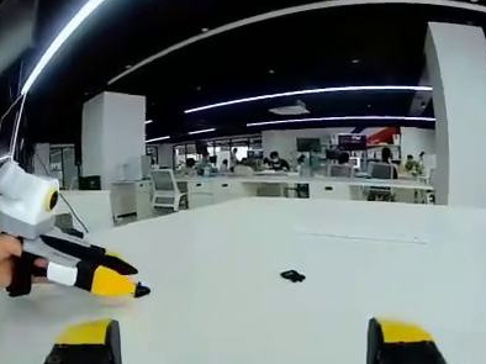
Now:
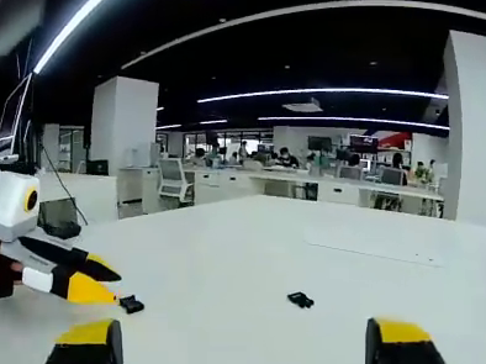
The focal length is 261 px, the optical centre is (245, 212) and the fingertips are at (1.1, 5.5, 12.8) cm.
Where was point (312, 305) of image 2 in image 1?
[303, 280]
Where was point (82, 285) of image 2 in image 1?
[105, 278]
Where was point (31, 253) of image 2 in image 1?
[53, 250]
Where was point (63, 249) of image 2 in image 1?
[82, 246]
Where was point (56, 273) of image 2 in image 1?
[80, 267]
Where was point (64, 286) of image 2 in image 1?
[89, 280]
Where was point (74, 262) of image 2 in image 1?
[95, 257]
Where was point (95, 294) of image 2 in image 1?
[118, 286]
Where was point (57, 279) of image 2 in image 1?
[81, 273]
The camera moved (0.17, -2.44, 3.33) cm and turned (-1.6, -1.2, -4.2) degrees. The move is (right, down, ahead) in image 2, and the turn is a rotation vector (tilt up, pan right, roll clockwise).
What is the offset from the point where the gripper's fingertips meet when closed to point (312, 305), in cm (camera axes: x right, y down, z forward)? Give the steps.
Match in image 1: (303, 280)
Lens distortion: too large to triangulate
Estimated depth ≈ 28.0 cm
Right of the camera ≈ 7.6 cm
Down from the camera ≈ 10.7 cm
From the fingertips = (right, down, depth) - fingertips = (7.6, 10.7, 28.0) - (1.1, 5.5, 12.8) = (6.5, 5.2, 15.2) cm
Between the fingers? no
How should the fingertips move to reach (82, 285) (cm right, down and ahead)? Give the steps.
Match in image 1: (105, 278)
Lens distortion: too large to triangulate
Estimated depth ≈ 21.2 cm
Right of the camera ≈ -16.1 cm
Down from the camera ≈ 7.1 cm
From the fingertips = (right, down, depth) - fingertips = (-16.1, 7.1, 21.2) - (1.1, 5.5, 12.8) = (-17.2, 1.6, 8.4) cm
Between the fingers? no
